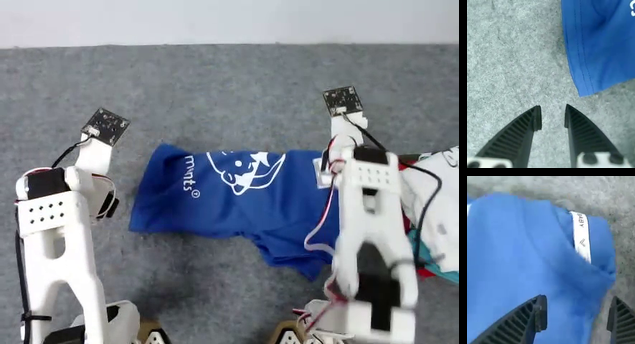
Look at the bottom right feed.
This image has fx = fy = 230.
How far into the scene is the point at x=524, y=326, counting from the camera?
4.1in
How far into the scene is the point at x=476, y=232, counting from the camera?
6.8in
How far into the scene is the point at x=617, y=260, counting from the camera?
7.4in
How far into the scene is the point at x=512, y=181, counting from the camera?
7.2in
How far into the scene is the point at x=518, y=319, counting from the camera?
4.2in
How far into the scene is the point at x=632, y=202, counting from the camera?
7.4in
